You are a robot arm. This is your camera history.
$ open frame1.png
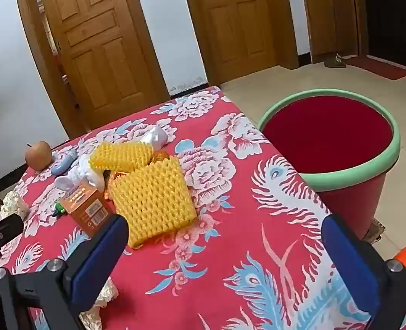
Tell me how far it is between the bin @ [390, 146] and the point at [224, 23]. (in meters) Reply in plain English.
Estimated: 2.14 metres.
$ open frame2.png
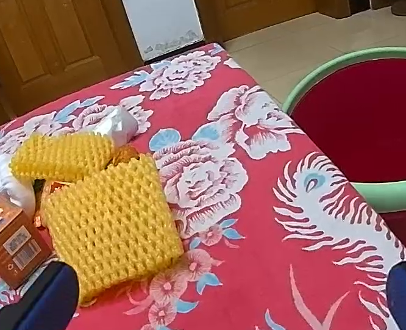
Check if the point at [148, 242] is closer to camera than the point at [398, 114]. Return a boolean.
True
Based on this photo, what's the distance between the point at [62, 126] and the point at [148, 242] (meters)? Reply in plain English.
About 0.29 metres, straight-line.
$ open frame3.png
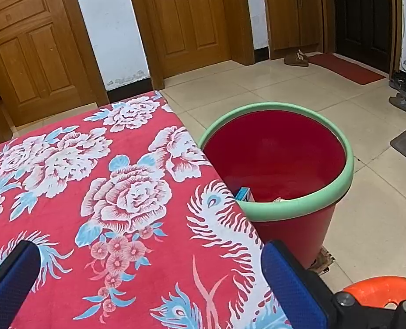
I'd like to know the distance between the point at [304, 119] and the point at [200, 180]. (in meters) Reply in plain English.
It comes to 0.24 metres.
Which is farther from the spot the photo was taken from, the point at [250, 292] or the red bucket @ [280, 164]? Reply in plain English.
The red bucket @ [280, 164], by depth.
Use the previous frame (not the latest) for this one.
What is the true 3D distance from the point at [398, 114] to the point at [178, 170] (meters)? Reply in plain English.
They're about 0.30 metres apart.
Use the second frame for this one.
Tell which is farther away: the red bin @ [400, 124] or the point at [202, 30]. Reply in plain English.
I'd go with the point at [202, 30].
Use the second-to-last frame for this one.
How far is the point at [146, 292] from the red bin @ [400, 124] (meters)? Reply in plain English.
roughly 0.38 metres
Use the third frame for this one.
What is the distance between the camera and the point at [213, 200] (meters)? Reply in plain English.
Approximately 0.29 metres.
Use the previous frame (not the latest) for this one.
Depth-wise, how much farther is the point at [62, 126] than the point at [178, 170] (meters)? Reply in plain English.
0.15 metres farther.
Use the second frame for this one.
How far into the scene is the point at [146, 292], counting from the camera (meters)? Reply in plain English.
I'd estimate 0.21 metres.
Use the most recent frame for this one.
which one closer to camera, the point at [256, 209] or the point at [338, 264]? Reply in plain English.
It looks like the point at [256, 209] is nearer.
